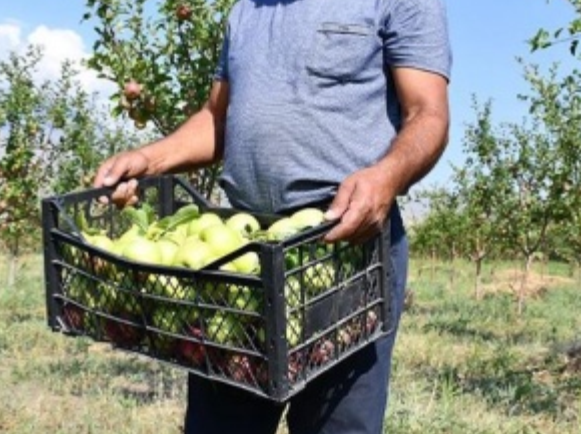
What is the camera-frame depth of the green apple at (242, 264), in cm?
203.5
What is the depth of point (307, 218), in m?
2.195
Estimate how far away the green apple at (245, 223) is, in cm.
234.7
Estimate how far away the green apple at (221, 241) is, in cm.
214.5
